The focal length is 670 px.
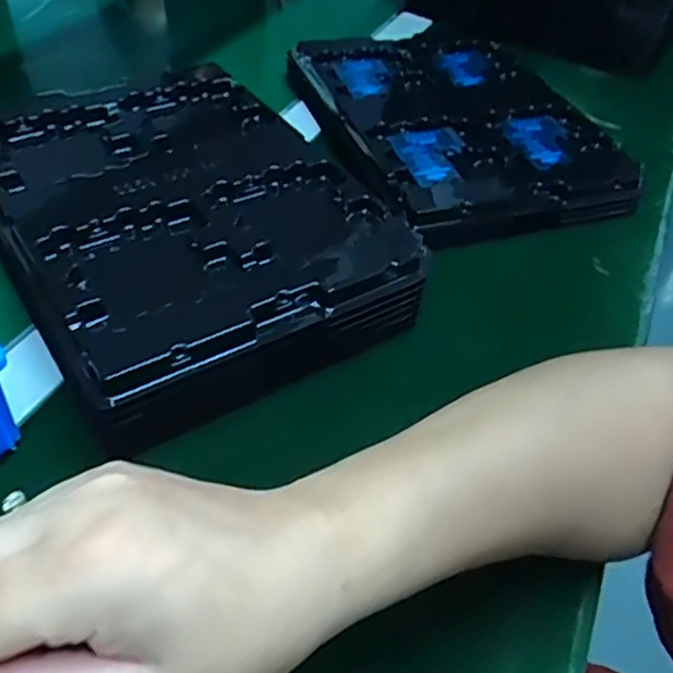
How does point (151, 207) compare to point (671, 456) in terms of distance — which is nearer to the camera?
point (671, 456)

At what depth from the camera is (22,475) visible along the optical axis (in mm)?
352

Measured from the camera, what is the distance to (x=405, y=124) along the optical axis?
21.98 inches

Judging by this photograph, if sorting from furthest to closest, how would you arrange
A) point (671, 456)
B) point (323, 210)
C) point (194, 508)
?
1. point (323, 210)
2. point (671, 456)
3. point (194, 508)

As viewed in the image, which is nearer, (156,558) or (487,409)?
(156,558)

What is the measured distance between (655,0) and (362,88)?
1.279 ft

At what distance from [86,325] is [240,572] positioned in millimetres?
207

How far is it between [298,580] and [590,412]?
5.92 inches

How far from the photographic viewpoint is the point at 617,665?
0.53 metres

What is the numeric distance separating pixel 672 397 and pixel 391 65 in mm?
486

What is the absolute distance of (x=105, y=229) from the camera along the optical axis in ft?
1.30

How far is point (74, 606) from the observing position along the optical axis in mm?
163

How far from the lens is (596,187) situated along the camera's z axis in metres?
0.55

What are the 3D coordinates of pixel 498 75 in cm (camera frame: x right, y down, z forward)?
(15.6, -25.2, 65.1)

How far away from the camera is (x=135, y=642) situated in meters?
0.17

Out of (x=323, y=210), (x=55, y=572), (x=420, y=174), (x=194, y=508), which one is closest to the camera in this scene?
(x=55, y=572)

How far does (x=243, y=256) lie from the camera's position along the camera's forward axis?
1.272 ft

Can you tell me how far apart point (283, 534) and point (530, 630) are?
0.527 ft

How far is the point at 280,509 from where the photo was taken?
8.24 inches

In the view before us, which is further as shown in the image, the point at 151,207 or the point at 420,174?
the point at 420,174

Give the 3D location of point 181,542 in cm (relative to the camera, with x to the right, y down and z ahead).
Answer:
(-4.1, 5.4, 17.6)

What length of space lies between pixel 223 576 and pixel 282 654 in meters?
0.03

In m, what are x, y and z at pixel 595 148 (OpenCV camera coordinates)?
(0.217, -0.158, 0.565)
